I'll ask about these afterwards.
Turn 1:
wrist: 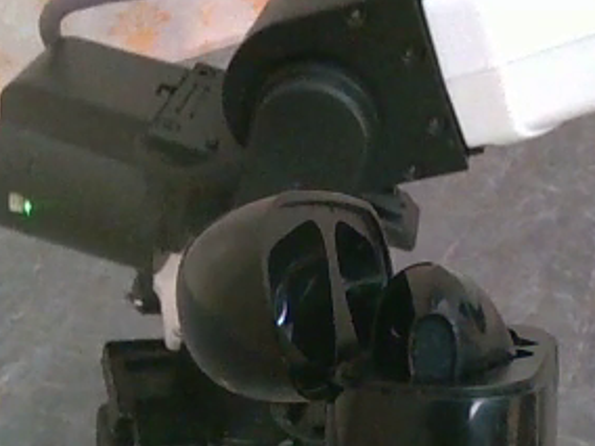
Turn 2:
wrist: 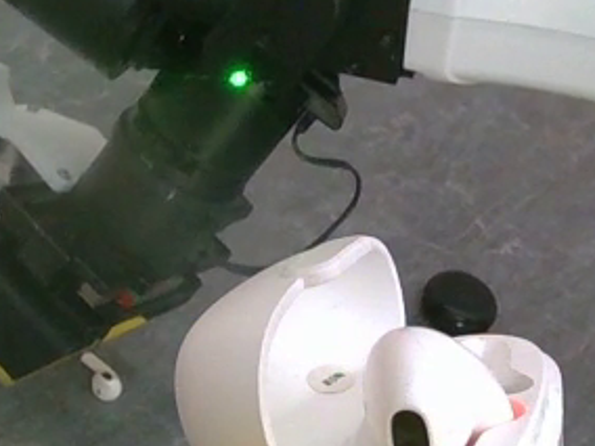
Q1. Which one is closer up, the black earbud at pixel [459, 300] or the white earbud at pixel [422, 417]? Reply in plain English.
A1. The nearer one is the white earbud.

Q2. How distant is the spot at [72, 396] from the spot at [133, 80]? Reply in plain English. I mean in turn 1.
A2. roughly 24.3 cm

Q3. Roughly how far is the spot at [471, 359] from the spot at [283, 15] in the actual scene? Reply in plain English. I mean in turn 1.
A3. Close to 16.1 cm.

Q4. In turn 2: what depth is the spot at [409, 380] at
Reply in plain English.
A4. The depth is 7.5 cm.

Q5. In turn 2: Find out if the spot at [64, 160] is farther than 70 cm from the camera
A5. Nope

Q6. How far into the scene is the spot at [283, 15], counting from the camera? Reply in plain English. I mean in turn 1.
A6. It's about 22.5 cm away.

